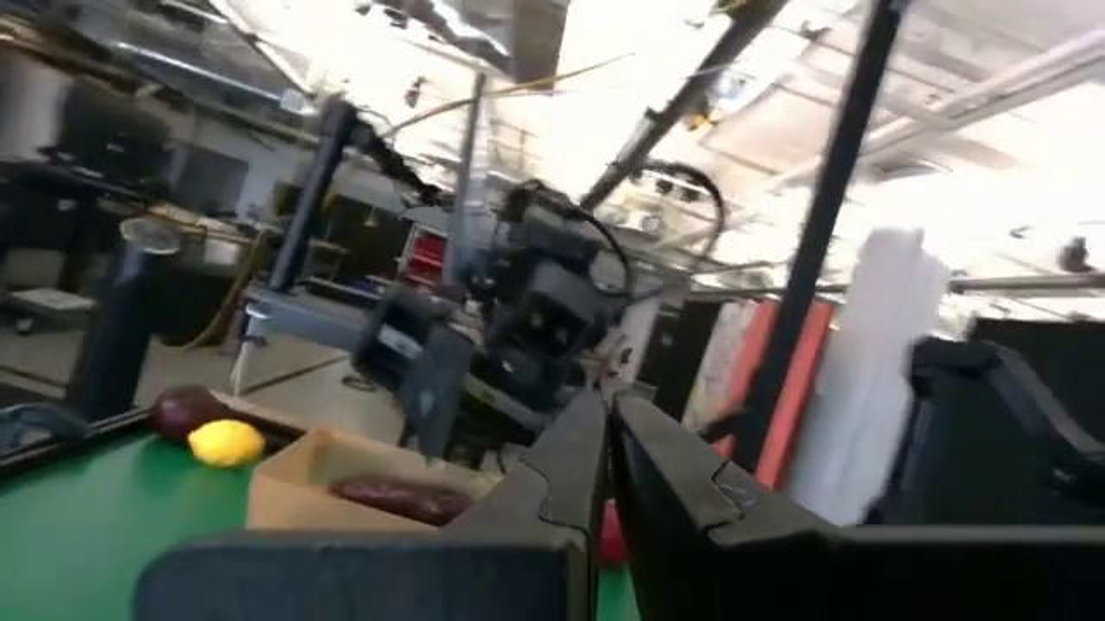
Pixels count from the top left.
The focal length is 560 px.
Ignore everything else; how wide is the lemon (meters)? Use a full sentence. The lemon measures 0.051 meters across.
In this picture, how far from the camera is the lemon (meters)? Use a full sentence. The range from the camera to the lemon is 0.611 meters.
